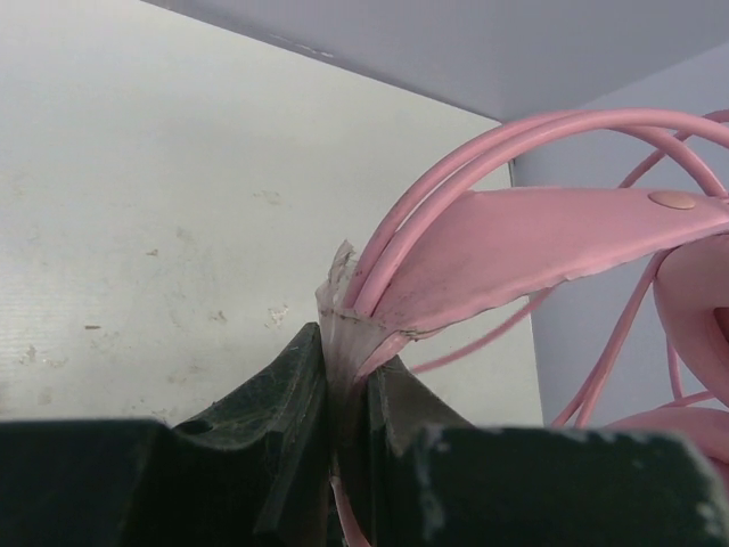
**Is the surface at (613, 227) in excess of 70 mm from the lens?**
Yes

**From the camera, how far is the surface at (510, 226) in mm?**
~127 mm

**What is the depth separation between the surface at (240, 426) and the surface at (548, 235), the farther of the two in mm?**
~52 mm

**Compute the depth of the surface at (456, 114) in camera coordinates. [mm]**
~856 mm

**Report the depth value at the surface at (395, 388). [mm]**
~93 mm

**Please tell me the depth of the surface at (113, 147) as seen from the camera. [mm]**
~493 mm

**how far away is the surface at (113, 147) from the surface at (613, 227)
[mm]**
~498 mm

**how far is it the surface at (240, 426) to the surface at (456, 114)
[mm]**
~857 mm

